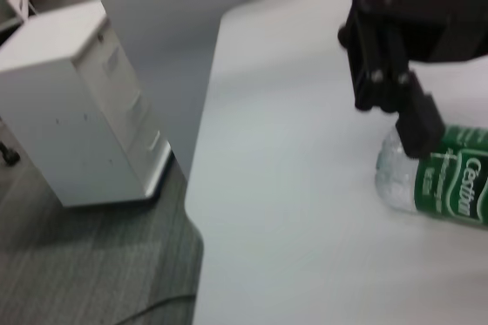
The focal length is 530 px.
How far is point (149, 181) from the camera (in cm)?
172.5
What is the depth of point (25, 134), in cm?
160.7
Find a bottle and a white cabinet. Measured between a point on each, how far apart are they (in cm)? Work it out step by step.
Bottle: at (444, 179), depth: about 31.3 cm
White cabinet: at (79, 114), depth: about 149.4 cm
Gap in the image plane: about 57.4 cm
Depth gap = 149.4 - 31.3 = 118.1 cm
Total distance = sqrt(gap in the image plane^2 + depth gap^2) = sqrt(57.4^2 + 118.1^2) = 131.3 cm
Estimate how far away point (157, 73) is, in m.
0.829
